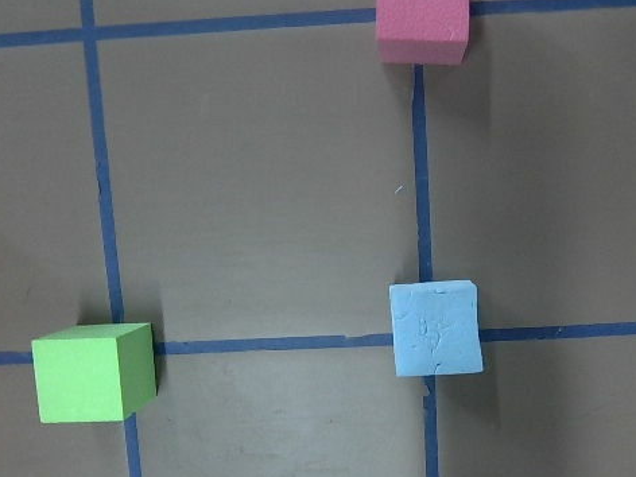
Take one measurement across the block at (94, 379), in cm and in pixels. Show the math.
Actual size ≈ 7.2 cm
Edge pixels: (90, 325), (98, 420)
Apparent size = √((98 - 90)² + (420 - 325)²) = 95 px
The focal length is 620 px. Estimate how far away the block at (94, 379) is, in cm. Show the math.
Distance from the camera = focal length × actual size / apparent size = 620 × 7.2 / 95 = 47.0 cm
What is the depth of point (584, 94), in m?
0.451
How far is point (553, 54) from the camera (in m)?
0.448
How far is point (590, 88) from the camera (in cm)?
45.0
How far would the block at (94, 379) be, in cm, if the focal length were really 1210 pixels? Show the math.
Distance from the camera = focal length × actual size / apparent size = 1210 × 7.2 / 95 = 91.7 cm
